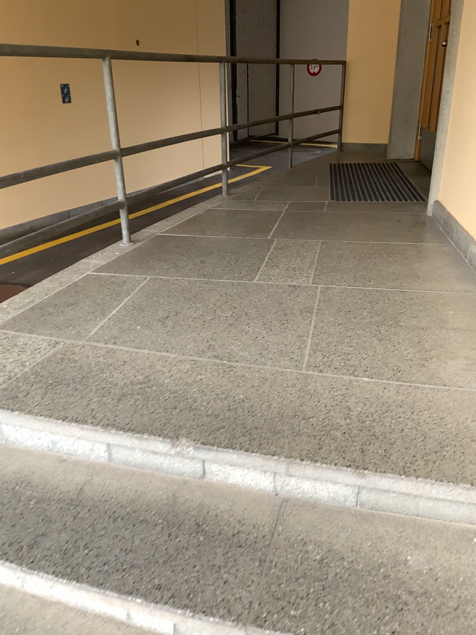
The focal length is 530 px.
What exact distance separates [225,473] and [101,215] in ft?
5.46

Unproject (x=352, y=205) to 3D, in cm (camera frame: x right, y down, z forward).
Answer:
(78, -71, 356)

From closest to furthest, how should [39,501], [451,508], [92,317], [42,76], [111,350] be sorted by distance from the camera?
[451,508], [39,501], [111,350], [92,317], [42,76]

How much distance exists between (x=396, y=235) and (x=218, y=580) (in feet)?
7.36

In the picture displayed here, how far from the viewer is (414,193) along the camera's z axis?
3.94m

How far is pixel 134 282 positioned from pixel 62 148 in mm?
658

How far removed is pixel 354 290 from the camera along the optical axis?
2174mm

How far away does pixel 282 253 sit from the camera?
104 inches

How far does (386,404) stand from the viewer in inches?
55.7

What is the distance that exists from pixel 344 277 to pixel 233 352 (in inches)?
32.4

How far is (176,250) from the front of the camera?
2721 mm

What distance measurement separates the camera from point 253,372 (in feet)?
5.22

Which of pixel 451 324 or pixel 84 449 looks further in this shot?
pixel 451 324

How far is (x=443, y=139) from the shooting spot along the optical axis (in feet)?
10.1

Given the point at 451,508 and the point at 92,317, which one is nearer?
the point at 451,508

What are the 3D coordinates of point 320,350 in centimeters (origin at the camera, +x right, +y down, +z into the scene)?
(27, 13, 171)

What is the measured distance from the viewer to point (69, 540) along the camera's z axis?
3.93ft

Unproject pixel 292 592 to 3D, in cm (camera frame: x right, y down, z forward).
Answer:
(11, 57, 107)

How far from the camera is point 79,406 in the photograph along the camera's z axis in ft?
4.75

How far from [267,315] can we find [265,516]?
859mm

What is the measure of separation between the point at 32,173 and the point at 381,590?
6.17ft

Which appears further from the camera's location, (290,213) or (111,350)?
(290,213)

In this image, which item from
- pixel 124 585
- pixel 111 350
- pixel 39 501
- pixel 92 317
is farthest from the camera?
pixel 92 317
